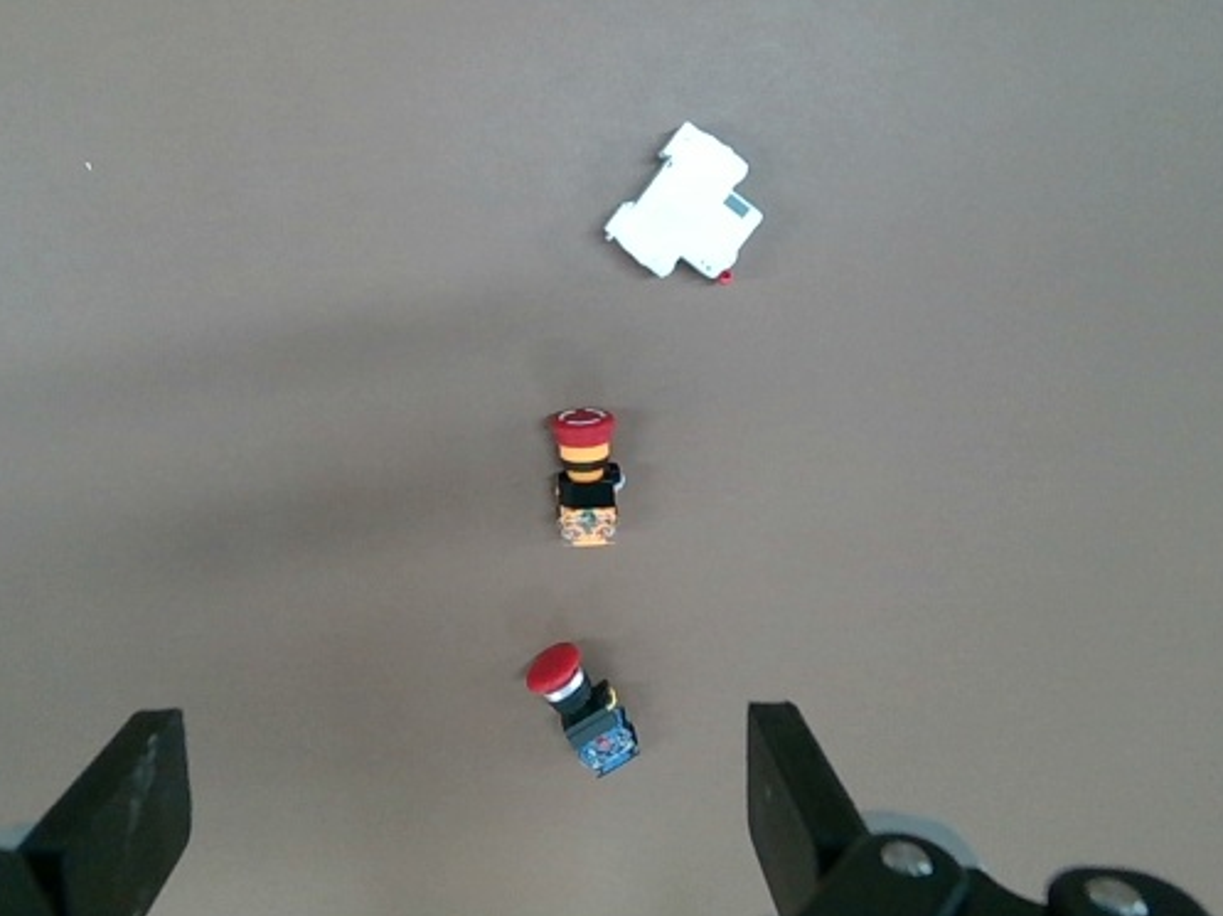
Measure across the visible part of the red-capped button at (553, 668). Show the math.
Real span: about 3.6 cm
Edge pixels: (532, 690), (574, 648)
Span in pixels = sqrt((574 - 532)^2 + (690 - 648)^2) = 59 px
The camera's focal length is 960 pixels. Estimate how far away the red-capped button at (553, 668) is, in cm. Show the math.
Depth = focal length * real span / span in pixels = 960 * 3.6 / 59 = 58.6 cm
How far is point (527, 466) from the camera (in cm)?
58.3
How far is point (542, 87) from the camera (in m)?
0.544
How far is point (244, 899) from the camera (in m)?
0.642
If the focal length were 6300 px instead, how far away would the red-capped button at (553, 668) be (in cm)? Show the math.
Depth = focal length * real span / span in pixels = 6300 * 3.6 / 59 = 384.4 cm
